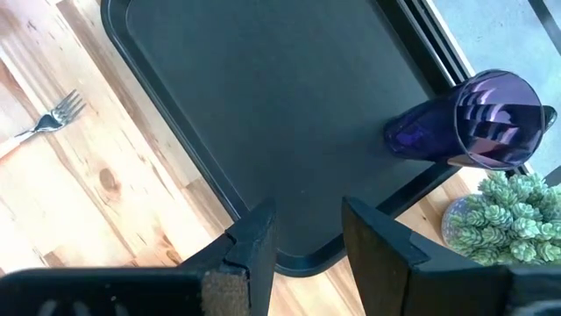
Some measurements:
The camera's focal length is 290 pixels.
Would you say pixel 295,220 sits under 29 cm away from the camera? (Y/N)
N
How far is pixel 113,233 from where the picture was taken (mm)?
around 358 mm
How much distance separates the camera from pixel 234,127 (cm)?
around 37.9 cm
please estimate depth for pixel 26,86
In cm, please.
around 35.0 cm
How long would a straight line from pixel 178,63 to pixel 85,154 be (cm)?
around 16.4 cm
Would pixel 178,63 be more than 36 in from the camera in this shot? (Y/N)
N
